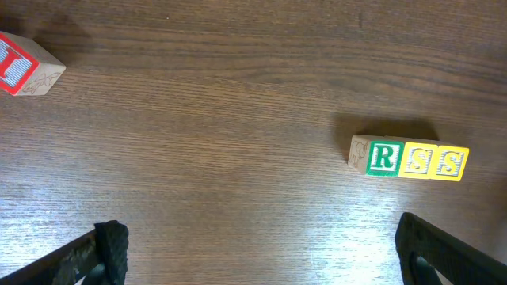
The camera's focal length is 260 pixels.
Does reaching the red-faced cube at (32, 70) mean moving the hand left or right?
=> left
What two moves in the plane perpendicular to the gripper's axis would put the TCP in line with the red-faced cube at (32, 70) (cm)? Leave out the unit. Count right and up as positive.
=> (-14.5, 4.2)
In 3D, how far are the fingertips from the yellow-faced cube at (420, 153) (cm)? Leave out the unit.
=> 18.4
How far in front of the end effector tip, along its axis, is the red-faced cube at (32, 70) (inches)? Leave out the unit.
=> 4.0
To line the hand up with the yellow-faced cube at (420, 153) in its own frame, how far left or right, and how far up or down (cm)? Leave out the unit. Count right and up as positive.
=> (13.9, -2.9)
